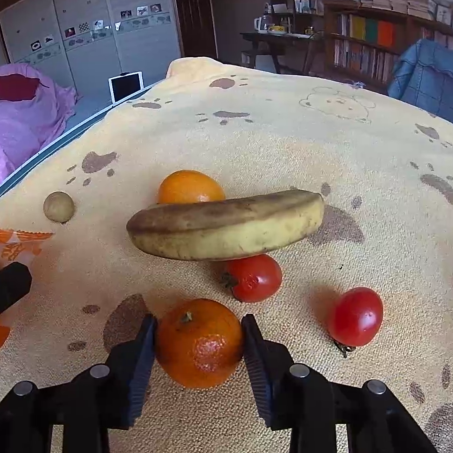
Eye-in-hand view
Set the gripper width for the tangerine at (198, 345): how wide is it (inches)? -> Around 1.4 in
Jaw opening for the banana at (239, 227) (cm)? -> Around 2.6 cm
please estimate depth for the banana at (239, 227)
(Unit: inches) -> Around 4.3 in
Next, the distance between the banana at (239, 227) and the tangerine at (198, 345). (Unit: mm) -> Around 50 mm
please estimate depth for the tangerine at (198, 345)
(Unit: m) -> Around 0.095 m
